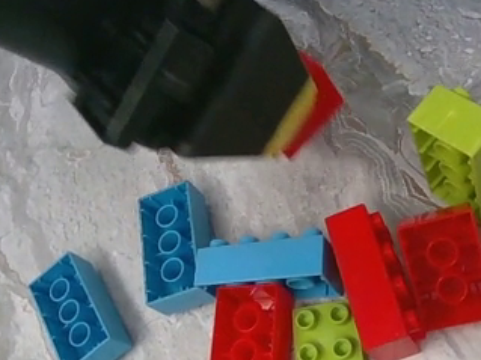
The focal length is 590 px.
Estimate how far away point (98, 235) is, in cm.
35.3
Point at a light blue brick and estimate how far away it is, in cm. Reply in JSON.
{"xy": [299, 262], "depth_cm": 26.1}
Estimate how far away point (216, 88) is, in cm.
20.4
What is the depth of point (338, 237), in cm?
25.8
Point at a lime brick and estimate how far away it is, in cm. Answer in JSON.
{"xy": [457, 131], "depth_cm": 21.9}
